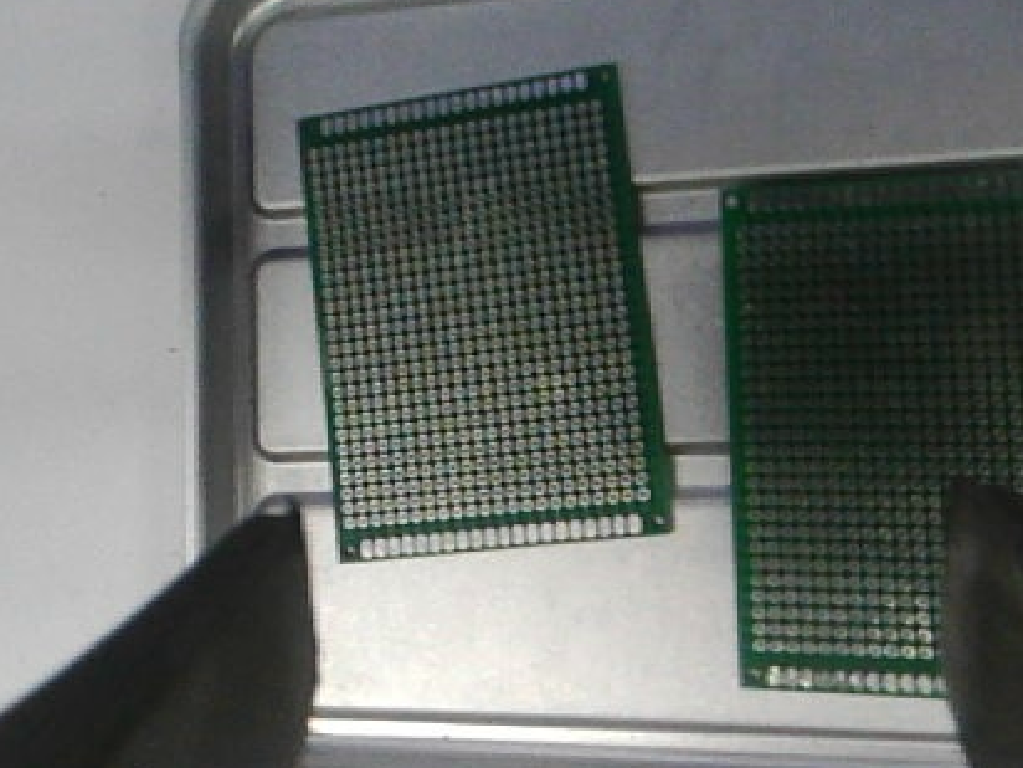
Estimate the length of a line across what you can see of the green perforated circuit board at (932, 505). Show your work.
Actual span: about 8.1 cm
Edges: (916, 175), (941, 691)
Apparent span = sqrt((941 - 916)^2 + (691 - 175)^2) = 517 px
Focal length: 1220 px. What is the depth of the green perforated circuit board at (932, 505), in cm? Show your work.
Distance from the camera = focal length * actual span / apparent span = 1220 * 8.1 / 517 = 19.1 cm
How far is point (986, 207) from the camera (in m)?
0.20
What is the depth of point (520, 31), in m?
0.22
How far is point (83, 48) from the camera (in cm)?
24.4
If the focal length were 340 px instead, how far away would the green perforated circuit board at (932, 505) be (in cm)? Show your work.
Distance from the camera = focal length * actual span / apparent span = 340 * 8.1 / 517 = 5.3 cm
